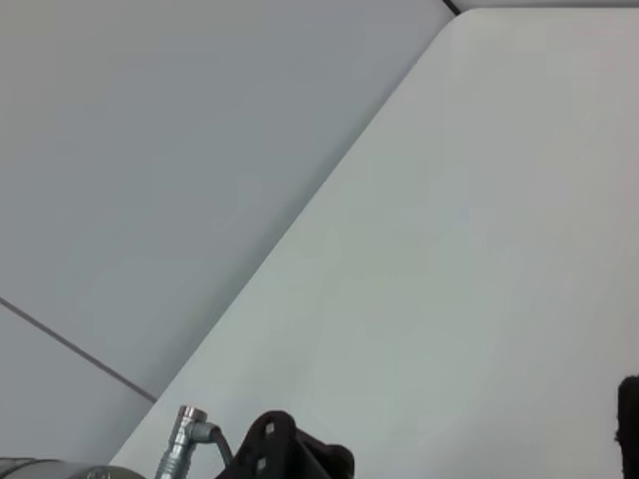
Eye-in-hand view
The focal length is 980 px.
the surface at (33, 238) distance from lens (millimeters) ... 716
the surface at (576, 148) depth estimate (millimeters) ... 587
camera-to-surface at (52, 437) distance (millimeters) ... 760
the surface at (583, 5) z-depth (millimeters) ... 682
camera distance the surface at (70, 204) minus the surface at (508, 204) (millimeters) ... 123
sensor-to-surface at (575, 84) distance (millimeters) ... 628
